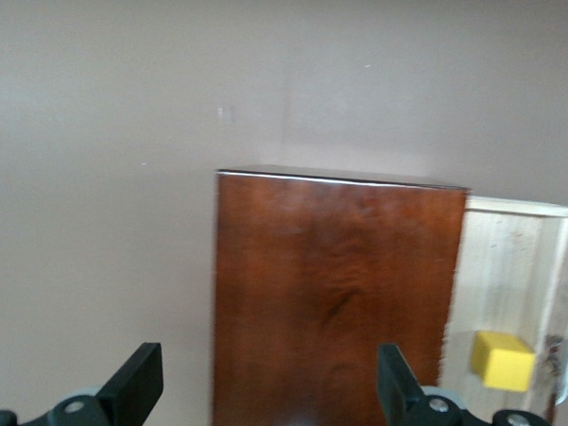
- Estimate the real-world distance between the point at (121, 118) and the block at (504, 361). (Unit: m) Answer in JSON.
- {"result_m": 0.655}
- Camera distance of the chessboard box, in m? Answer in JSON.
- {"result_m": null}
